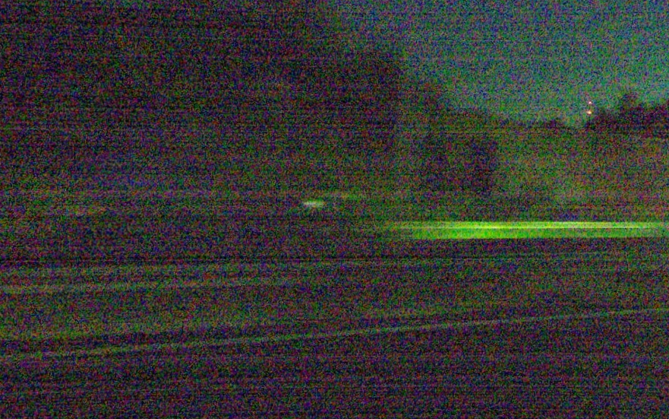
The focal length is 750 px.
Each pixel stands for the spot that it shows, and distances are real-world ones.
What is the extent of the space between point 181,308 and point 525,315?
15.4 ft

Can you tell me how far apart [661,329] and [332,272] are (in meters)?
4.75

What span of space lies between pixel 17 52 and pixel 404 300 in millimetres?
24265

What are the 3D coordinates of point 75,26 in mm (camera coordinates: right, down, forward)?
(-10852, -7526, 34762)

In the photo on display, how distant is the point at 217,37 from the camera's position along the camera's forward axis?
36.2 meters

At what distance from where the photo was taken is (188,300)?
10.0 metres

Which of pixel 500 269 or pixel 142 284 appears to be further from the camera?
pixel 500 269

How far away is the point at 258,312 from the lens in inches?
401

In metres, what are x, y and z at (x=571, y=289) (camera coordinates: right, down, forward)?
(3.98, 1.29, 12.13)

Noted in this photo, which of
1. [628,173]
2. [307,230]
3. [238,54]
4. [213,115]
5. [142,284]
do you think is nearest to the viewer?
[142,284]

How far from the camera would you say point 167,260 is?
10887 mm

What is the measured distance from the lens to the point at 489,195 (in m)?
36.0

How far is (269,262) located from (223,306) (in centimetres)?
111

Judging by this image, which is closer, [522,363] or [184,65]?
[522,363]

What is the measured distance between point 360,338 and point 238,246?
113 inches

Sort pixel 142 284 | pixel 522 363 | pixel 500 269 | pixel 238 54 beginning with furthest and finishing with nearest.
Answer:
pixel 238 54 > pixel 500 269 > pixel 142 284 > pixel 522 363

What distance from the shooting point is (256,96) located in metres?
35.5

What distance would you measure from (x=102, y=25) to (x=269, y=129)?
9.17 m

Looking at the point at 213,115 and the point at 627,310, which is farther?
the point at 213,115

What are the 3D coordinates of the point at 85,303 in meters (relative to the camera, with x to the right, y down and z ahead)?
(-3.08, 1.14, 10.24)

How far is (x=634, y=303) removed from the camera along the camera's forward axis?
1144 centimetres

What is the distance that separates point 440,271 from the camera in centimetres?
1175

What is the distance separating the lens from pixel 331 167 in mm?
36418
